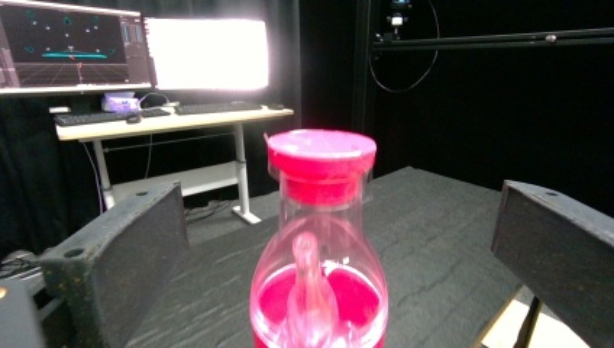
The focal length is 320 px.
(1) From where this photo was taken, how far away is the flask? I need it in m. Number only.
Solution: 0.12
(2) Range to the spot at [49, 221]? I need it in m. Number only.
Solution: 1.62
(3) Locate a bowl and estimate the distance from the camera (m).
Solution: not in this picture
